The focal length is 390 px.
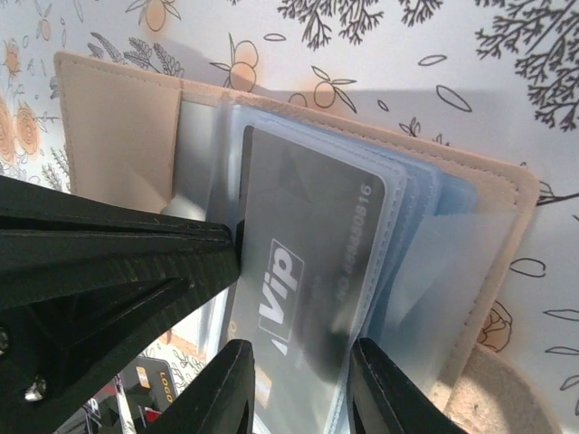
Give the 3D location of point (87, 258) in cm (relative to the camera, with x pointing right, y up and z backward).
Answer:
(-5.0, -1.0, -9.6)

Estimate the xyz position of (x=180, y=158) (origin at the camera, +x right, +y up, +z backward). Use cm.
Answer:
(-3.7, 2.0, -13.3)

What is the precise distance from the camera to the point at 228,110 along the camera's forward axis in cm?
11.5

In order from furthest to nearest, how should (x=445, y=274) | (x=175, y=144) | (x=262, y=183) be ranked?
(x=175, y=144) > (x=262, y=183) > (x=445, y=274)

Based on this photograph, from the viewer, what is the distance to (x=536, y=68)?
7.2 cm

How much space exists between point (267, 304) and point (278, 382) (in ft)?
0.074

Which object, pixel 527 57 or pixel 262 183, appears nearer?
pixel 527 57

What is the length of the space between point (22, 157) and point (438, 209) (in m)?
0.253

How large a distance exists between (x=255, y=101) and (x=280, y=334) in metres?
0.068

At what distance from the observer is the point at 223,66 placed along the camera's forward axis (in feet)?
0.399

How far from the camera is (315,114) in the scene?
0.104 meters

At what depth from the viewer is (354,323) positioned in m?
0.090

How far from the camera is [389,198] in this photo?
0.080m

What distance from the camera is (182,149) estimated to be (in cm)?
13.1

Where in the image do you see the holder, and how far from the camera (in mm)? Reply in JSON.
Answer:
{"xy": [120, 127], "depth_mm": 147}

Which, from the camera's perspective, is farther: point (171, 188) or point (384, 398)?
point (171, 188)

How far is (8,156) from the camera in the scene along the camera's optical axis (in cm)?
25.2

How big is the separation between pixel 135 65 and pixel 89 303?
0.293ft
